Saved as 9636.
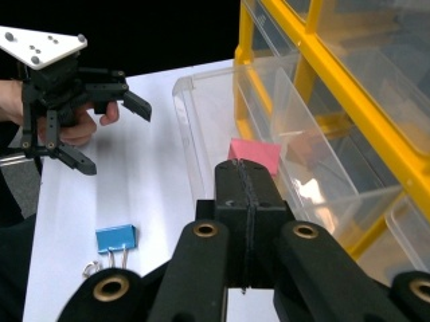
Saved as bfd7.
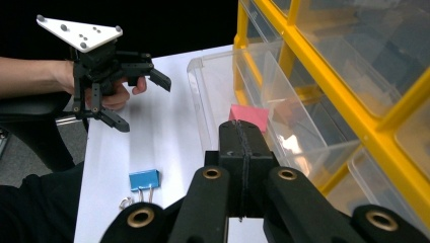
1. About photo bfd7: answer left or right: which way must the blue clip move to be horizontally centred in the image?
right
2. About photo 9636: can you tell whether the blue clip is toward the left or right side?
left
